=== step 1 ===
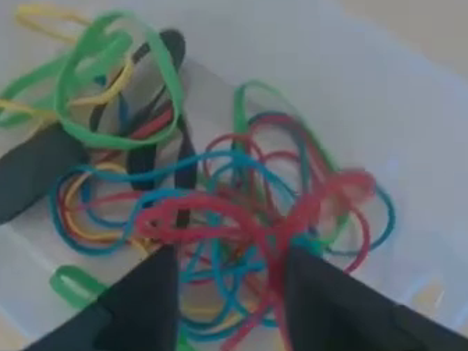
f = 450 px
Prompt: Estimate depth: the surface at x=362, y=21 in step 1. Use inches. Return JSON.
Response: {"answer_in": 8.5}

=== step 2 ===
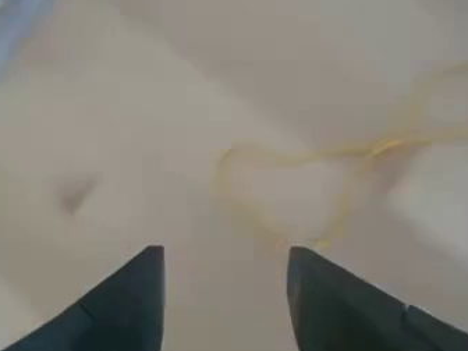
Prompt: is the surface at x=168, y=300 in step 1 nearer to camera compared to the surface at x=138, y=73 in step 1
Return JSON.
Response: {"answer": true}

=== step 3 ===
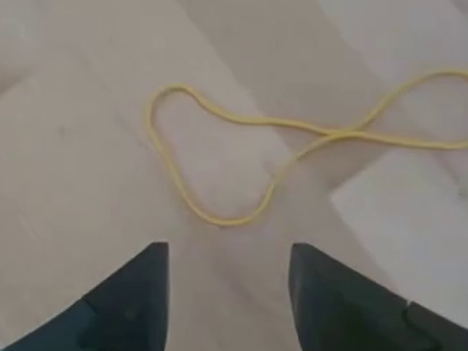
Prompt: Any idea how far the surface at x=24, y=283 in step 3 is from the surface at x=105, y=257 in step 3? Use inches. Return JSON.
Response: {"answer_in": 1.4}

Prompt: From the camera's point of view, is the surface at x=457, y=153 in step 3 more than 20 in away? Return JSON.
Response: {"answer": false}

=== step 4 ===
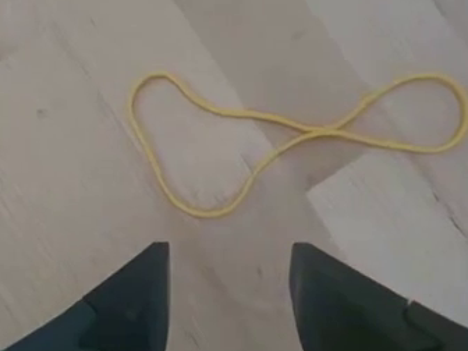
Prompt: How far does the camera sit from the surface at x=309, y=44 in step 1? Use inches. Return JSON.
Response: {"answer_in": 8.5}

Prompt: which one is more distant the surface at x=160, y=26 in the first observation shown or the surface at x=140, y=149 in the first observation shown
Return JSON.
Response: {"answer": "surface at x=160, y=26 in the first observation shown"}

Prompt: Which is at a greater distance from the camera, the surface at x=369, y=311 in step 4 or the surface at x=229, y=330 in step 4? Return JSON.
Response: {"answer": "surface at x=229, y=330 in step 4"}

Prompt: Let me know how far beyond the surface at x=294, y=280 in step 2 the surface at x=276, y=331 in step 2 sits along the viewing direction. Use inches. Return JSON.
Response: {"answer_in": 4.1}

